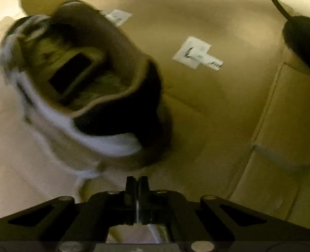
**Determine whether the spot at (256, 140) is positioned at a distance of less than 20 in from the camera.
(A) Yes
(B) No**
(A)

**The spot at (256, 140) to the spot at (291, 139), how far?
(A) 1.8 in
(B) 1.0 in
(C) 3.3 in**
(A)

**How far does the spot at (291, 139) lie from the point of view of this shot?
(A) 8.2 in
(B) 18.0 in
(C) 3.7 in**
(A)

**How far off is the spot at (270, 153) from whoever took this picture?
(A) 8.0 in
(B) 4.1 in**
(A)

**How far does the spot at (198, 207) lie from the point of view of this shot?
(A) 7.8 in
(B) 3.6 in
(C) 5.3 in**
(B)

